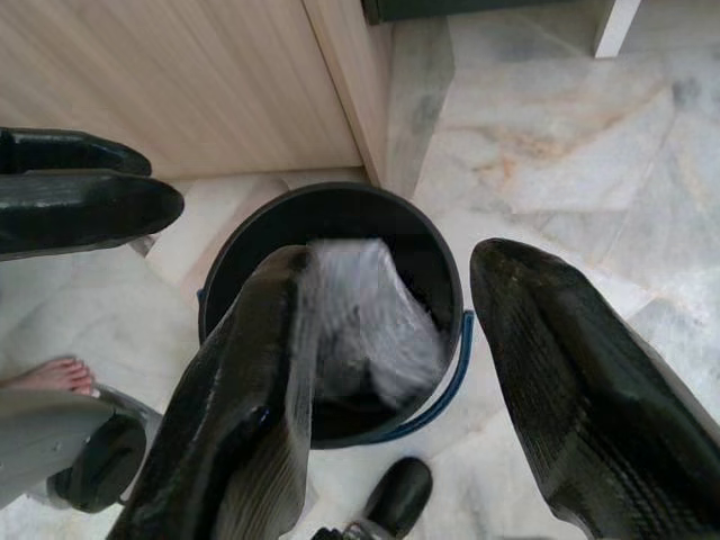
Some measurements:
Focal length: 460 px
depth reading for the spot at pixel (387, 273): 51cm
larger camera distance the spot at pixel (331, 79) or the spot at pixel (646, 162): The spot at pixel (646, 162)
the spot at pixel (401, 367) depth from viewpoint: 53cm
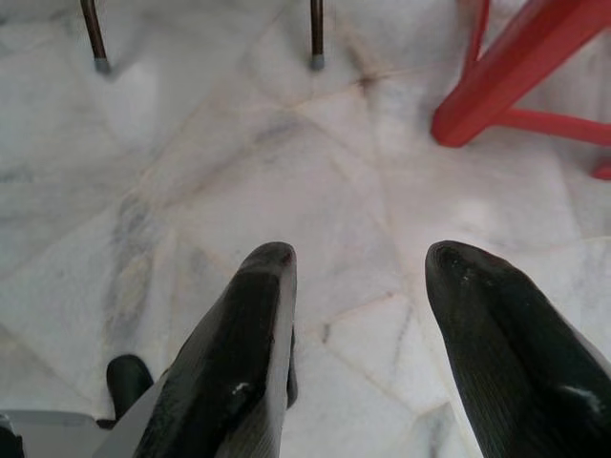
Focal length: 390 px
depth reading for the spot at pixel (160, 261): 70cm
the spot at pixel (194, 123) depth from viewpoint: 74cm
